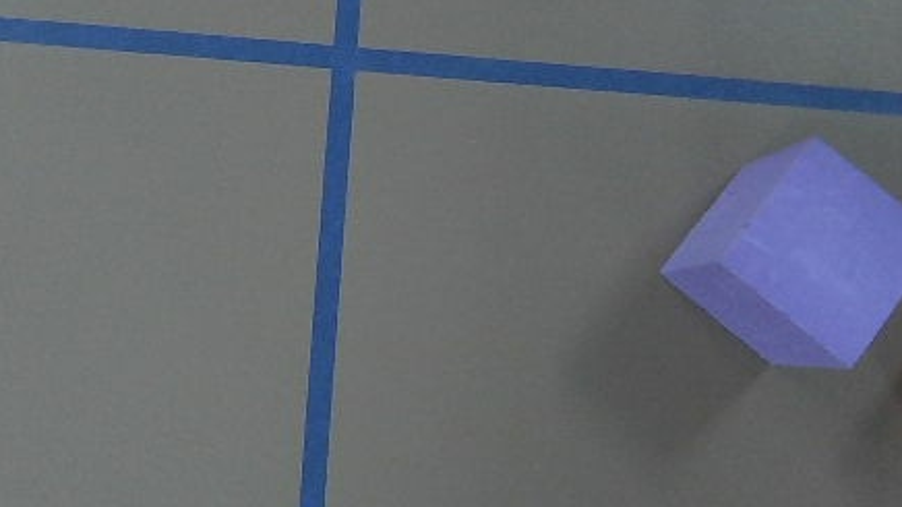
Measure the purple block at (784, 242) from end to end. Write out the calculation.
True span: about 7.6 cm
Edge pixels: (724, 193), (883, 322)
Span in pixels = sqrt((883 - 724)^2 + (322 - 193)^2) = 205 px
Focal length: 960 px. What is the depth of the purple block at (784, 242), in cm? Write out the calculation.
Distance from the camera = focal length * true span / span in pixels = 960 * 7.6 / 205 = 35.6 cm
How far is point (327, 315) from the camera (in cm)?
38.5
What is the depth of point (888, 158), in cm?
40.7
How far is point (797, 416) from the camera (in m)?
0.395
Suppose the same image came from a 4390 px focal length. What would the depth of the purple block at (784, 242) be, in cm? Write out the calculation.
Distance from the camera = focal length * true span / span in pixels = 4390 * 7.6 / 205 = 162.8 cm
